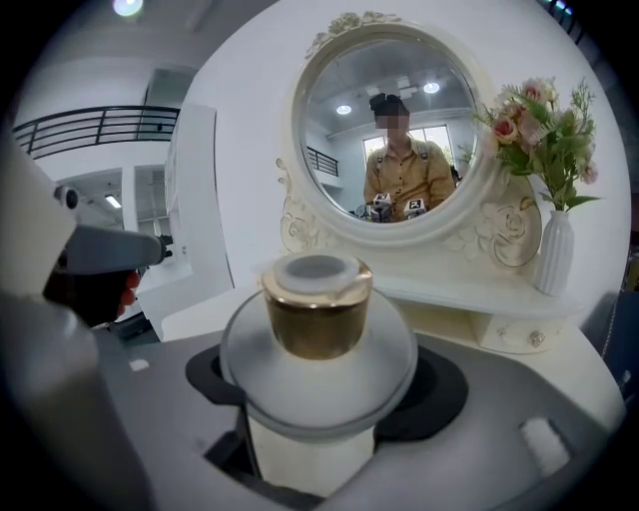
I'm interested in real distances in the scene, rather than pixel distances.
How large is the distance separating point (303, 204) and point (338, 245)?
153 mm

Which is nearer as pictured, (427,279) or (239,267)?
(427,279)

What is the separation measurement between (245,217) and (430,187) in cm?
68.6

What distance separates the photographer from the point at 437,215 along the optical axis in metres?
0.239

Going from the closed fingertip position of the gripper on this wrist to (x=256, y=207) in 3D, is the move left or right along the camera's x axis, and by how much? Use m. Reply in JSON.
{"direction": "left", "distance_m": 0.252}

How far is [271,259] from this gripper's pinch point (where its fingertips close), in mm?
504

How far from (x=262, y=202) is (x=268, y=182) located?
3.24 inches

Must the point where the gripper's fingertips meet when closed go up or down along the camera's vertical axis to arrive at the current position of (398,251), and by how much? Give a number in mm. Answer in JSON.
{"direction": "up", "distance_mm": 57}

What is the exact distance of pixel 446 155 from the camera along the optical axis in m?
0.222

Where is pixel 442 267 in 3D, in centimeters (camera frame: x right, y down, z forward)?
(24.2, 3.1, 25.2)

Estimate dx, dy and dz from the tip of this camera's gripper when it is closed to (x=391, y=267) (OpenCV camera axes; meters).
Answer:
(0.162, -0.019, 0.206)

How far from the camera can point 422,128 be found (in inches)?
9.13

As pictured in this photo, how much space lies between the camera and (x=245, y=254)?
2.345 ft

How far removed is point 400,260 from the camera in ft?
0.982

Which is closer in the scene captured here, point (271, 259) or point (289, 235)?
point (289, 235)

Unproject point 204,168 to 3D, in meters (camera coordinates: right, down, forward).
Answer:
(-0.737, -0.533, 0.731)

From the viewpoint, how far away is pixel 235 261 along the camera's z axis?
32.55 inches

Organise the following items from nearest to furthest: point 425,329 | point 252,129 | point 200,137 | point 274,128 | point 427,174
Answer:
point 425,329
point 427,174
point 274,128
point 252,129
point 200,137

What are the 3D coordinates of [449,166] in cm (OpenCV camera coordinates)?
(26.0, -17.5, 22.4)

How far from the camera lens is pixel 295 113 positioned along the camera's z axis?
0.345 m

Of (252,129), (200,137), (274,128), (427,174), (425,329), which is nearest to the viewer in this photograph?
(425,329)

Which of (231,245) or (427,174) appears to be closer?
(427,174)

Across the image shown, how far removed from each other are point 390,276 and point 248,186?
617 mm

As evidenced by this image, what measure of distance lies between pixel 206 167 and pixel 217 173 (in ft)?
0.344

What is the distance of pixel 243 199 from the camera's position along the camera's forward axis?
61.0 cm

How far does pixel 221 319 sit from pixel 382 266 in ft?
1.362

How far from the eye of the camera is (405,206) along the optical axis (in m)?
0.292
